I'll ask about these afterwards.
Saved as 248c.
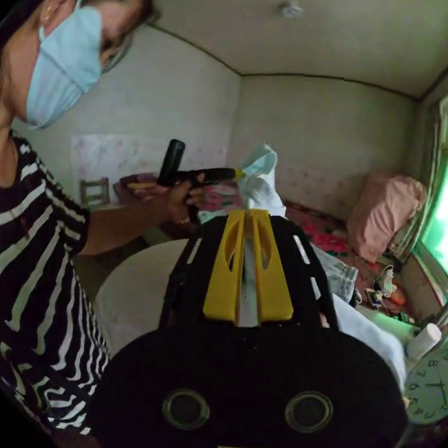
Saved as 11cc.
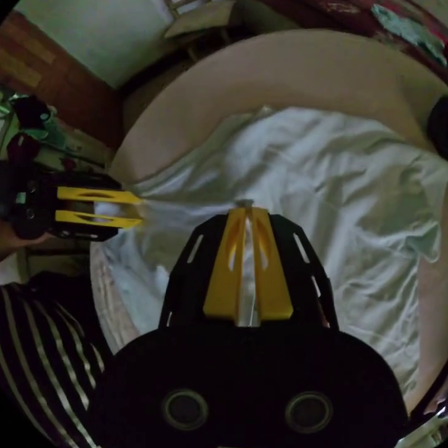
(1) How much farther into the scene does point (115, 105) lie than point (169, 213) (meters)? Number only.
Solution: 1.01
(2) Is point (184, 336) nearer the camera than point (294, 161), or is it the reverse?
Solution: point (184, 336)
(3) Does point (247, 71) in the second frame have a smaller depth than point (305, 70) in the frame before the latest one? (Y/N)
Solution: Y
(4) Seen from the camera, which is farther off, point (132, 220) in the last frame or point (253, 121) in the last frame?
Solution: point (132, 220) in the last frame
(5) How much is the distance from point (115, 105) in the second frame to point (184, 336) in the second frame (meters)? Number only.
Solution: 1.96
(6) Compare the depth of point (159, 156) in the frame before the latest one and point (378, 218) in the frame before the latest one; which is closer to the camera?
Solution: point (378, 218) in the frame before the latest one
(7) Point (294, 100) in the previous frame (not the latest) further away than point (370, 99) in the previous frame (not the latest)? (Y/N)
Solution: Y
